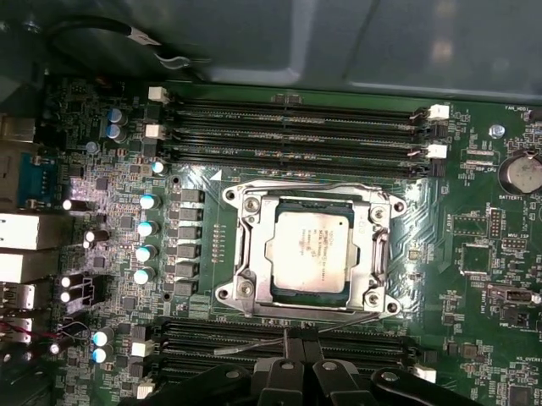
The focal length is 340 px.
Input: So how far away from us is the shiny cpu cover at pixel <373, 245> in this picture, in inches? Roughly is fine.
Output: 7 inches
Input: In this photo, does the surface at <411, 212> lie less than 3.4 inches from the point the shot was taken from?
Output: no
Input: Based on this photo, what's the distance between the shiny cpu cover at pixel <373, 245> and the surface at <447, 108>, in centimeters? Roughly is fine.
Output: 8 centimeters
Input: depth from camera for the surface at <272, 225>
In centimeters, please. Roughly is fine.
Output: 18 centimeters
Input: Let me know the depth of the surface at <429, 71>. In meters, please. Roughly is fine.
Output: 0.16 meters
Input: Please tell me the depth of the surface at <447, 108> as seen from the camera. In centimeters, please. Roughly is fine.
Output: 17 centimeters
